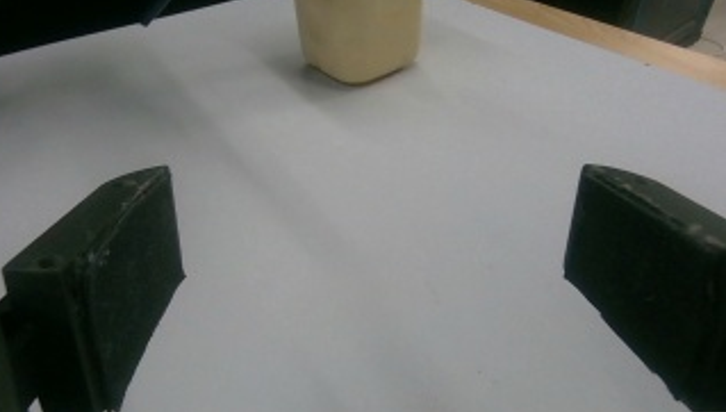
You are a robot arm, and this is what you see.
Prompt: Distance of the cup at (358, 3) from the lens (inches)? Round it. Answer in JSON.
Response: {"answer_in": 14}

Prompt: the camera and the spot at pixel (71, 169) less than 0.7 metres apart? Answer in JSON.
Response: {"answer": true}

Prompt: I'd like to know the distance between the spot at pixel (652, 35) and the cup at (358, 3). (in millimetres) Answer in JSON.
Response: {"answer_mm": 1763}

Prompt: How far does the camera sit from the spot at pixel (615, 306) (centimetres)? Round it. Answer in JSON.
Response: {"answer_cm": 9}

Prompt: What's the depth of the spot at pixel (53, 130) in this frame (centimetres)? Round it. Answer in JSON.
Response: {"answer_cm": 38}

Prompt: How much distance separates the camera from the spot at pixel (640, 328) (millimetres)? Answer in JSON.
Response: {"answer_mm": 88}

